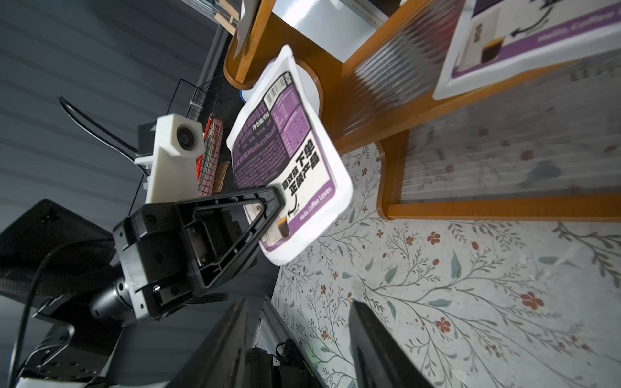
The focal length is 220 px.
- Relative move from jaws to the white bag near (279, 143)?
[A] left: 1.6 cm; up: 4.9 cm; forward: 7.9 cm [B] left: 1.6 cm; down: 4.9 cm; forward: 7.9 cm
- [A] left: 1.6 cm; up: 4.9 cm; forward: 7.9 cm
